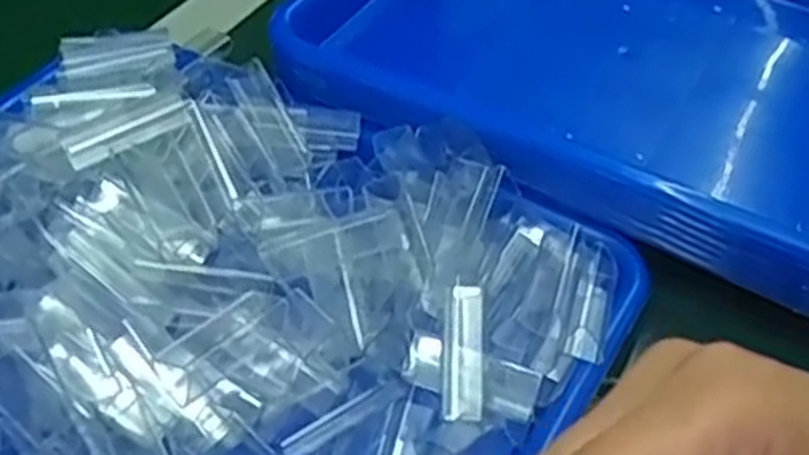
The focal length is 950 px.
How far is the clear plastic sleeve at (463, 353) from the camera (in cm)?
37.7
